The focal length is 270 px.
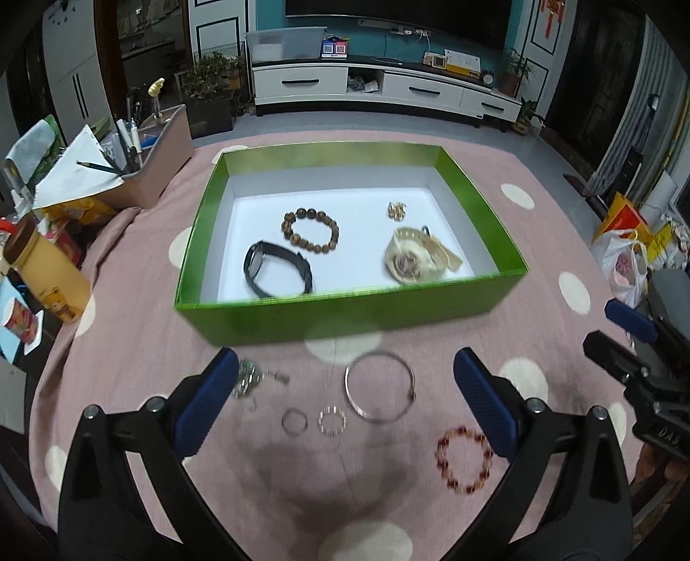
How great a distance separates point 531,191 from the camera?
1.334 ft

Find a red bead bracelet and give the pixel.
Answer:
(464,458)

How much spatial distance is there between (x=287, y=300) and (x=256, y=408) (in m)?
0.101

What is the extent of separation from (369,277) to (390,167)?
15.8cm

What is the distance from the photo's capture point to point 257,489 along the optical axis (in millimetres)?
144

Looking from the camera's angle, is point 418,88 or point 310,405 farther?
point 418,88

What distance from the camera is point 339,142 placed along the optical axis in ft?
0.935

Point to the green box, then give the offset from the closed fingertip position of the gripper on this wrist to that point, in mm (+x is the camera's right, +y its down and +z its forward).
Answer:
(345, 314), offset (0, -5, 57)

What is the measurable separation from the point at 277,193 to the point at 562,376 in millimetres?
417

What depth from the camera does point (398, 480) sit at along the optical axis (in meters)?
0.156

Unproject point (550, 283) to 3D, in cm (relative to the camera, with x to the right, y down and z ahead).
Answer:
(27.7, 1.4, 27.7)

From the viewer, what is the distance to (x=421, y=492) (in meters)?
0.149

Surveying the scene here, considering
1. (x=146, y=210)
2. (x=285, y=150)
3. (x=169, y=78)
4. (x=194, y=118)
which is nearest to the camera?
(x=285, y=150)

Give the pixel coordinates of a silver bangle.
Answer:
(380, 392)

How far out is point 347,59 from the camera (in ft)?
4.357

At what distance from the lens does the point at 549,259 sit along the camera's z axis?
0.992 ft

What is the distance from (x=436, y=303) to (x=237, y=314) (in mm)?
147

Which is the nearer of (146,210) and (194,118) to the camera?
(146,210)

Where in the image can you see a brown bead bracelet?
[311, 230]

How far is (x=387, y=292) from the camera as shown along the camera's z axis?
0.557 ft

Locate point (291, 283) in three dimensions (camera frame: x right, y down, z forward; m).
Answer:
(-0.051, 0.010, 0.254)

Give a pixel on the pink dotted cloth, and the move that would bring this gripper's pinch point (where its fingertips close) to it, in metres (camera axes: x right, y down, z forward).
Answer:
(142, 345), offset (-0.201, 0.037, 0.070)
